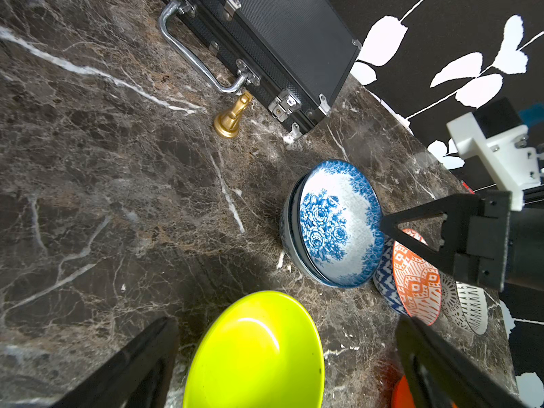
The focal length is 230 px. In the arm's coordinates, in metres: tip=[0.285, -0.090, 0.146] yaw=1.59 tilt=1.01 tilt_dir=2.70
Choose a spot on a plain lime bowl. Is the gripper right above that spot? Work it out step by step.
Plain lime bowl: at (256, 356)
Spot straight below the gripper: (217, 316)
Error right in the picture ≈ 0.054 m
Error up in the picture ≈ -0.034 m
Picture right, in the arm's axes = (cos(yaw), sin(yaw)) = (cos(1.59), sin(1.59)) = (-0.019, 1.000)
Picture up, in the arm's axes = (-sin(yaw), cos(yaw)) = (-1.000, -0.019)
Move = error right × picture right + error up × picture up = 0.054 × (-0.019, 1.000) + (-0.034) × (-1.000, -0.019) = (0.033, 0.055) m
New position = tip + move = (0.285, -0.090) + (0.033, 0.055) = (0.318, -0.035) m
Length of the move = √(0.033² + 0.055²) = 0.064 m
Lined up (within 0.02 m)? 0.064 ≥ 0.02, so no
